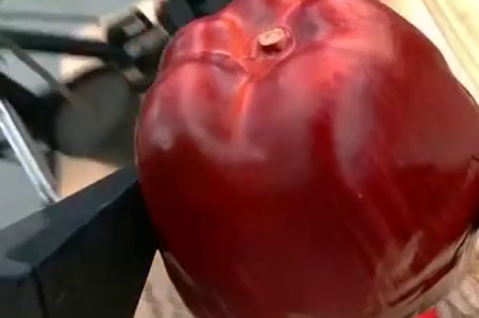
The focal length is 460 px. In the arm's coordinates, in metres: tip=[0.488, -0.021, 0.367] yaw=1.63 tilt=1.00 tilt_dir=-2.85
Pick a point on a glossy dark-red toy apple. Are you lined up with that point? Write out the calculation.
Glossy dark-red toy apple: pixel (313, 163)
Where the gripper would land if lowered vertically: (330, 169)
Offset right in the picture ≈ 0.006 m, after correcting for the viewing angle (in raw pixels, the point is left of the landing spot)
Offset up in the picture ≈ -0.014 m
Picture right, in the arm's axes = (cos(yaw), sin(yaw)) = (cos(1.63), sin(1.63)) = (-0.059, 0.998)
Picture up, in the arm's axes = (-sin(yaw), cos(yaw)) = (-0.998, -0.059)
Move = offset right · picture right + offset up · picture up = 0.006 · (-0.059, 0.998) + (-0.014) · (-0.998, -0.059) = (0.014, 0.007) m
Target = tip + move = (0.488, -0.021) + (0.014, 0.007) = (0.502, -0.014) m
Distance to move = √(0.014² + 0.007²) = 0.016 m
Lined up (within 0.02 m)? 0.016 < 0.02, so yes
